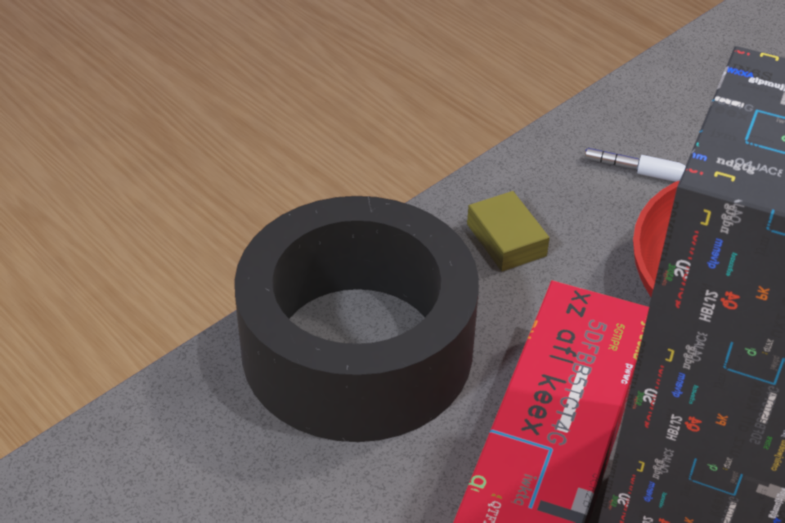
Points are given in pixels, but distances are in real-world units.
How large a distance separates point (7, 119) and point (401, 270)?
1.638 m

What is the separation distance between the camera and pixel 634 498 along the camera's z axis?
0.471 metres

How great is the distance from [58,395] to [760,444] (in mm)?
1424

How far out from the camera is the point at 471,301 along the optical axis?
576 mm

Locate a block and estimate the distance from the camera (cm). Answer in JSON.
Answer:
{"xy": [508, 230], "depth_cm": 65.5}

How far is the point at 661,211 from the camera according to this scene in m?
0.653

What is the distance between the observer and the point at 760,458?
0.429 metres

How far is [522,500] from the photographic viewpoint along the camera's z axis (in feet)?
1.690

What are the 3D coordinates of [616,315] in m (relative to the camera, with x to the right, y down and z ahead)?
(0.101, 0.024, 0.584)

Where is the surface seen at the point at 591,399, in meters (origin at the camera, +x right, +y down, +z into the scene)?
(0.084, 0.058, 0.551)

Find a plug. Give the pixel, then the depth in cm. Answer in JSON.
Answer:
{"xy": [641, 164], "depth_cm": 70.0}

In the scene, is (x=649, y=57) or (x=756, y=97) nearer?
(x=756, y=97)

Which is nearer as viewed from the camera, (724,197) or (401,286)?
(724,197)

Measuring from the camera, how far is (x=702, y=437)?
0.434 m

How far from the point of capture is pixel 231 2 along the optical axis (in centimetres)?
235.4

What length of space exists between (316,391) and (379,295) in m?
0.097

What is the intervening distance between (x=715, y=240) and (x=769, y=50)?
452mm

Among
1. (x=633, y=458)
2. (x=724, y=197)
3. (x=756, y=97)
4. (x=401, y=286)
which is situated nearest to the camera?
(x=724, y=197)

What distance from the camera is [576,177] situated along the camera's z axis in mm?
705
